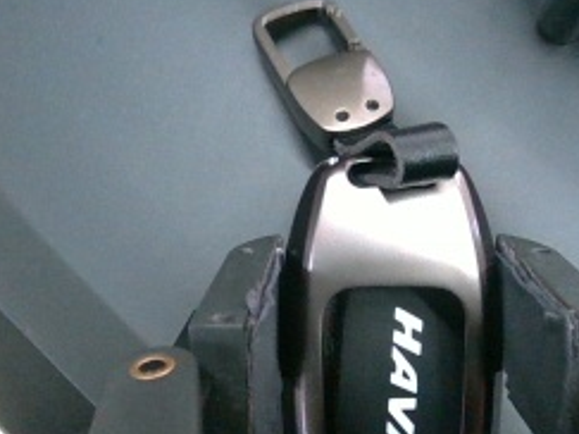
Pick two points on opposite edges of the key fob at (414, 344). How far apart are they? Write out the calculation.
True size ≈ 3.3 cm
Edge pixels: (282, 344), (487, 344)
Size in the image = 487 − 282 = 205 px
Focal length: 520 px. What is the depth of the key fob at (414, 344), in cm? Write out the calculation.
Distance = focal length × true size / size in the image = 520 × 3.3 / 205 = 8.4 cm
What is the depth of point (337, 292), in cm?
8.2
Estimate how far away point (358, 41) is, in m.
0.127
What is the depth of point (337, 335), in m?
0.083
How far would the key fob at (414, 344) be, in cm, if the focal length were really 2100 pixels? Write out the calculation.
Distance = focal length × true size / size in the image = 2100 × 3.3 / 205 = 33.8 cm
